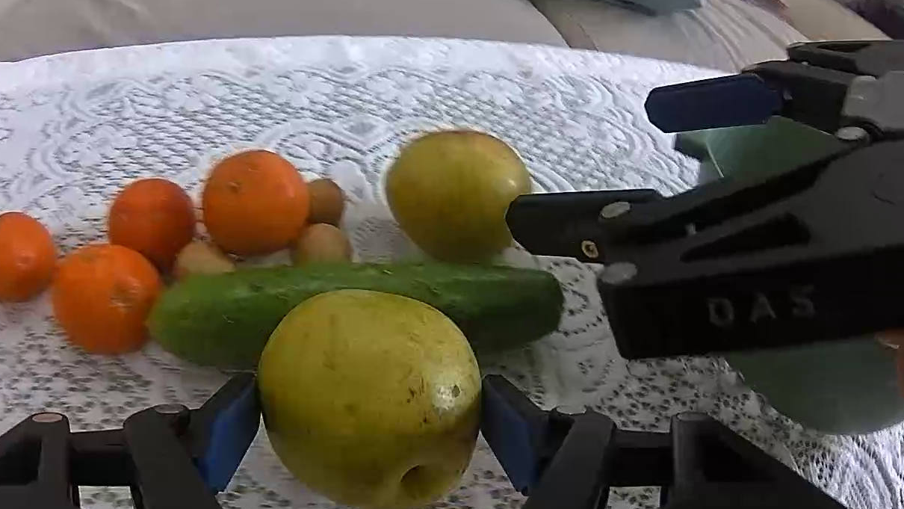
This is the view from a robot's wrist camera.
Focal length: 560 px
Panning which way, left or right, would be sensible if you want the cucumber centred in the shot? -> left
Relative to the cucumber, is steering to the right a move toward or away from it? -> away from
